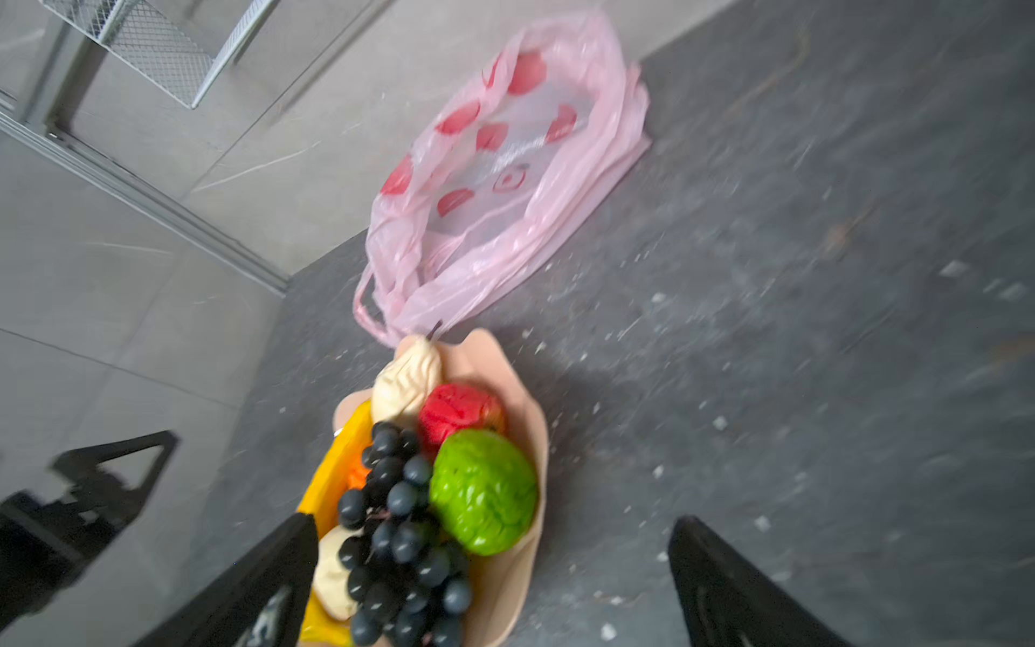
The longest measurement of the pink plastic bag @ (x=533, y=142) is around 15.3 inches.
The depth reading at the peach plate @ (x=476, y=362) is 12.0 inches.
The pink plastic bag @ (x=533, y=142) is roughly 8.0 inches across.
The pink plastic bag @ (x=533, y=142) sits 20.1 inches from the camera.
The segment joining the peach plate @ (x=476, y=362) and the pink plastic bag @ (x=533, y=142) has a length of 13.6 inches.
